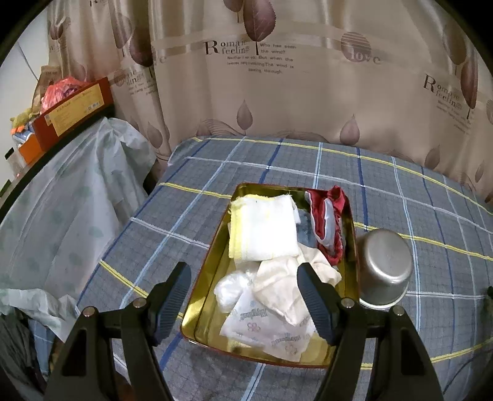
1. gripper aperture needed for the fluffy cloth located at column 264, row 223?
About 2.7 inches.
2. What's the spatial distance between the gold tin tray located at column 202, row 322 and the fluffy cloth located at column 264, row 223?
About 5.6 inches.
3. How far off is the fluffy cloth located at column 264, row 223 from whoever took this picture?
About 7.6 inches.
